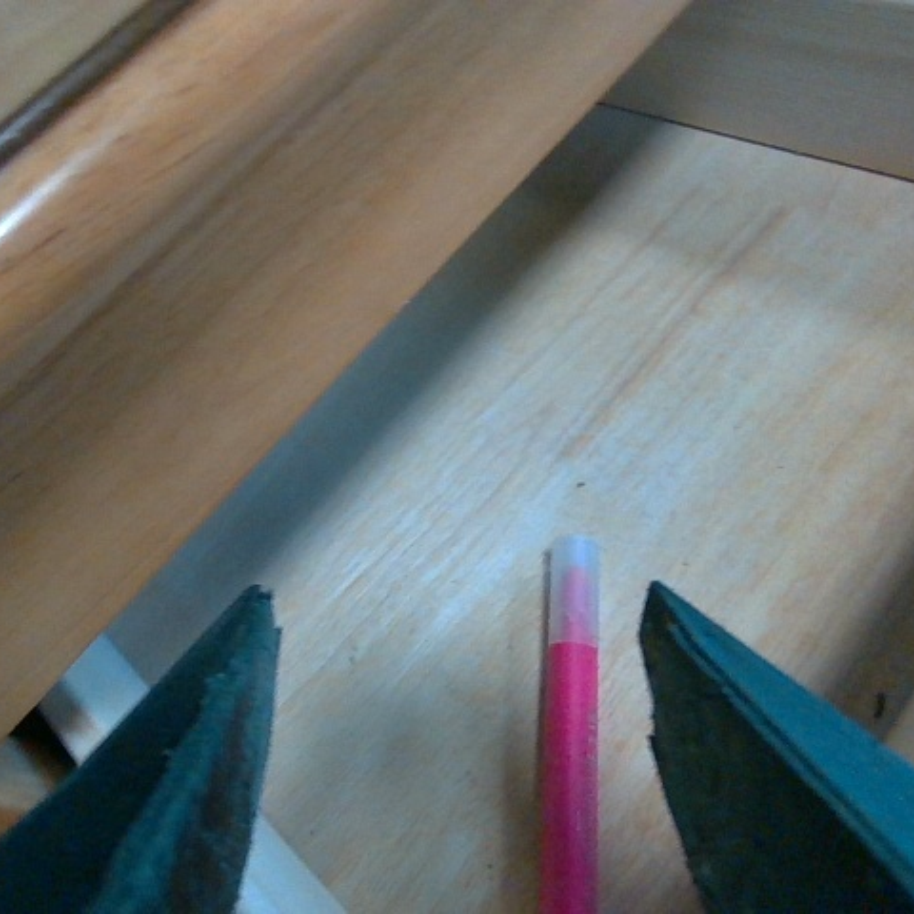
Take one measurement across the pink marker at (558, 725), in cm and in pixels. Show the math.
Actual span ≈ 1.7 cm
Edges: (539, 725), (596, 725)
Apparent span = 596 - 539 = 57 px
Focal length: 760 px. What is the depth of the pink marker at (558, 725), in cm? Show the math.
Distance = focal length * actual span / apparent span = 760 * 1.7 / 57 = 22.7 cm
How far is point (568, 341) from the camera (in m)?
0.313
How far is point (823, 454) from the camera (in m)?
0.256
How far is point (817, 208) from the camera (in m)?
0.306
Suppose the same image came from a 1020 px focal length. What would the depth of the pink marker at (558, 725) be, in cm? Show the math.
Distance = focal length * actual span / apparent span = 1020 * 1.7 / 57 = 30.4 cm
